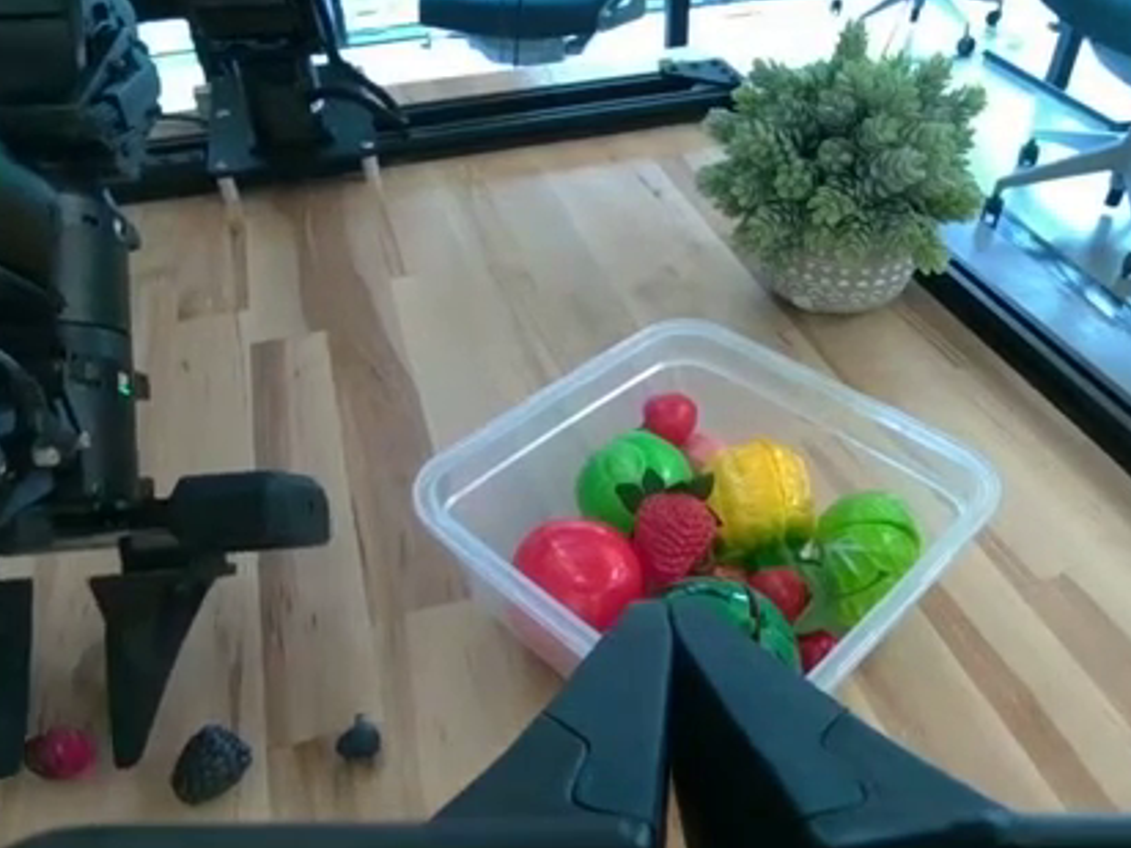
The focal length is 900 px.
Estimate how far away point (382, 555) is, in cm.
40.2
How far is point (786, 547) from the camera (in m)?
0.360
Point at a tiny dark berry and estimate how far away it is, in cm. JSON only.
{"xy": [210, 769], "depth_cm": 31.4}
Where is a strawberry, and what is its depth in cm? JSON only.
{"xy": [673, 520], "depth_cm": 35.0}
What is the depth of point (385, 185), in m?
0.681
